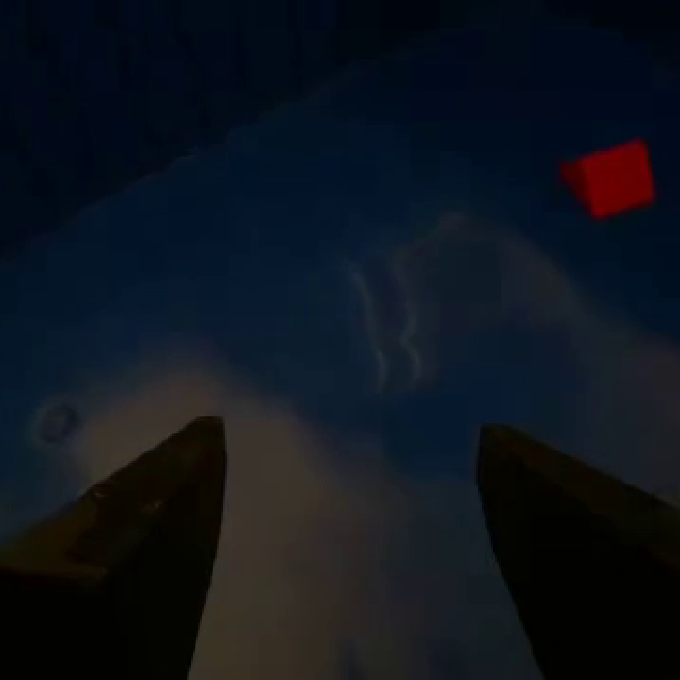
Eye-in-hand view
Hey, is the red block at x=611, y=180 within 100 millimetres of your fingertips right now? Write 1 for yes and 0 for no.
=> 0
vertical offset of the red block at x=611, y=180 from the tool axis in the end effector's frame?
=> up: 28 millimetres
